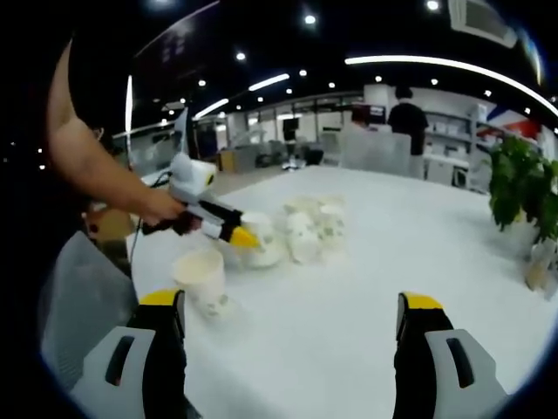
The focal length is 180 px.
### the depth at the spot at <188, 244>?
approx. 418 mm

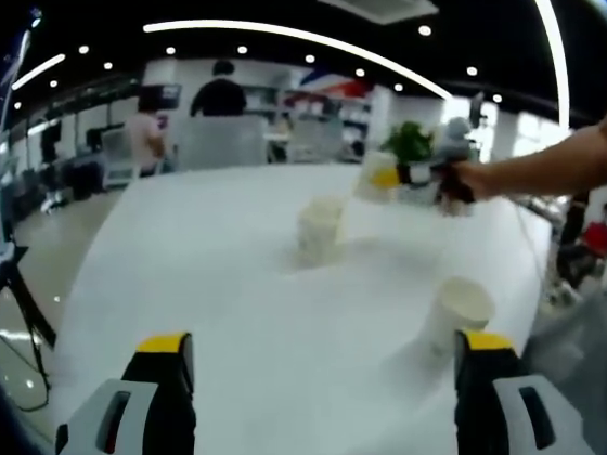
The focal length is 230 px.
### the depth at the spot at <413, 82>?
approx. 5149 mm

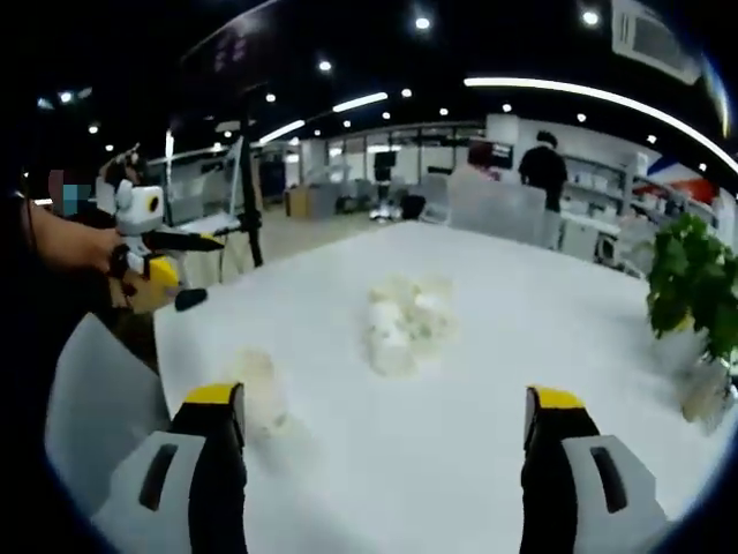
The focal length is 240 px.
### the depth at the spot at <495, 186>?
approx. 986 mm

